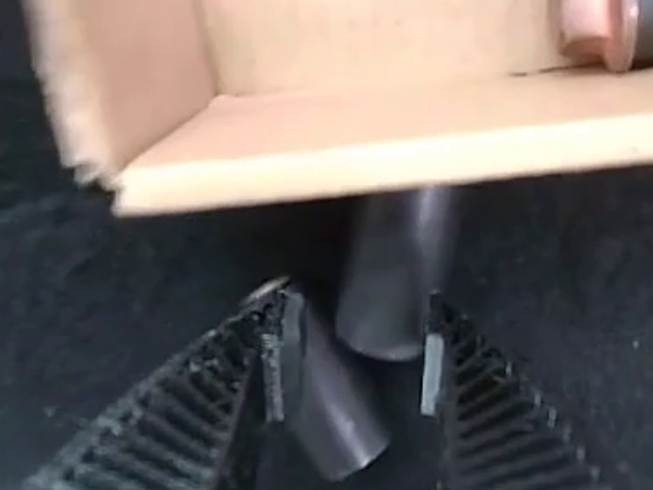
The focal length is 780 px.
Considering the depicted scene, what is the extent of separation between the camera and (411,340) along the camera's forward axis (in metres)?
0.142

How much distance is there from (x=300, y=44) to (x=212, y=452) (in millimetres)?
78

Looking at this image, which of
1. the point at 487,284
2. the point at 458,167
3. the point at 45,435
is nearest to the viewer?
the point at 458,167

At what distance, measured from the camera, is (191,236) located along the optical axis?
0.158m

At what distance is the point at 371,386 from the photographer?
157mm

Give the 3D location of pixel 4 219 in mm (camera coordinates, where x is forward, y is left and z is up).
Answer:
(167, 68, 6)

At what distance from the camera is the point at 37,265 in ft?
0.555

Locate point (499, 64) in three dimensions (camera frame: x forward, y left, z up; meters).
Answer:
(0.138, -0.031, 0.032)

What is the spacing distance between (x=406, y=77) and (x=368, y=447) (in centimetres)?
7.0

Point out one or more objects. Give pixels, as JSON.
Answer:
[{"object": "cardboard box", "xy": [359, 132]}]

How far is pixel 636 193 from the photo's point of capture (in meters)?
0.135

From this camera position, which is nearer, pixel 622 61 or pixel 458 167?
pixel 458 167

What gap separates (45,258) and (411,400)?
82 millimetres

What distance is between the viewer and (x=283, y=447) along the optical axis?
0.562 ft

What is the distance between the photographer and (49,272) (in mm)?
169

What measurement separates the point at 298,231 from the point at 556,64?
0.056 m

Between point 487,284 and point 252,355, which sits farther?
point 487,284

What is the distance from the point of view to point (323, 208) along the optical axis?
0.150 metres
